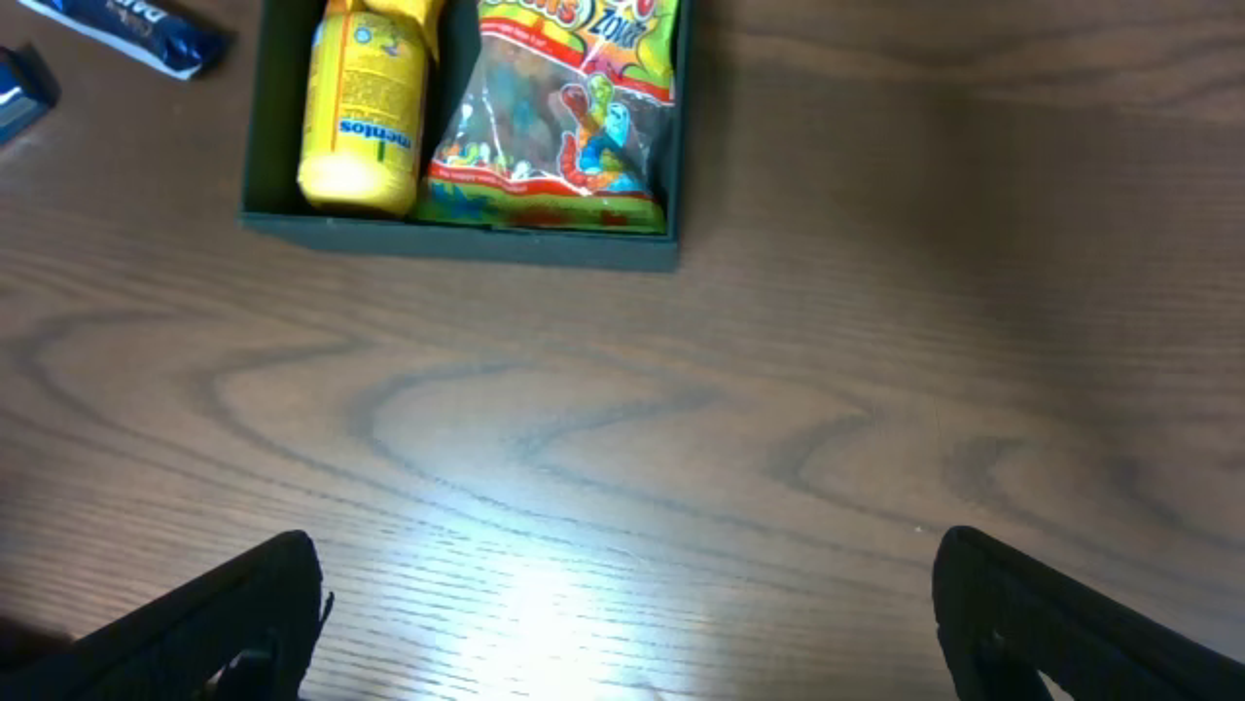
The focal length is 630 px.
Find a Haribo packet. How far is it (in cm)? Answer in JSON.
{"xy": [541, 158], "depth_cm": 31.3}
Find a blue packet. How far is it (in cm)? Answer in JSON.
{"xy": [152, 36], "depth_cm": 34.6}
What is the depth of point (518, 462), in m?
0.346
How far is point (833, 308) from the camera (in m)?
0.338
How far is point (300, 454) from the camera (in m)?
0.354
